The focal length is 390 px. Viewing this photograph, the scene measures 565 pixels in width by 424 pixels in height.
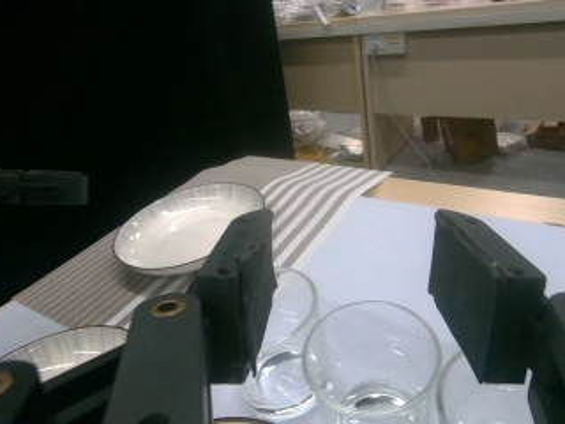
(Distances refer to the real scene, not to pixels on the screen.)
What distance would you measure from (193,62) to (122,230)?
104.7cm

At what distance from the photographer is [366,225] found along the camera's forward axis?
44.5cm

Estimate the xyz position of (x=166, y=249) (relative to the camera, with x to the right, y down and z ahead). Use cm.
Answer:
(-14.1, 4.7, 48.9)

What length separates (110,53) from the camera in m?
1.113

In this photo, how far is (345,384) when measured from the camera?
0.844ft

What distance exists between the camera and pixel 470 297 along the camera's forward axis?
0.251 feet

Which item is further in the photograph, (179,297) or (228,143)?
(228,143)

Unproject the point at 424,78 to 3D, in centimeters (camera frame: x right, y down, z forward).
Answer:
(60.6, -56.8, 158.0)

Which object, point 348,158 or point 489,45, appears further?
point 348,158

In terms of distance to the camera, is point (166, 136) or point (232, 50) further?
point (232, 50)

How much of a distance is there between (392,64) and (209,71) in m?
0.777

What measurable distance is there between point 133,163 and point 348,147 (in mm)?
1280

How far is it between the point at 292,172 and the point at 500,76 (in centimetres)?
121.1

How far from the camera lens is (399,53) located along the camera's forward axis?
158.0 cm

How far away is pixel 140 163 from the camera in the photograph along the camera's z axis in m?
1.225

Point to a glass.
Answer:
(371, 359)

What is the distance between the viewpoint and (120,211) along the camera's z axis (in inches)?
46.47

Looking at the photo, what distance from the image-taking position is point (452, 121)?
182.3 cm
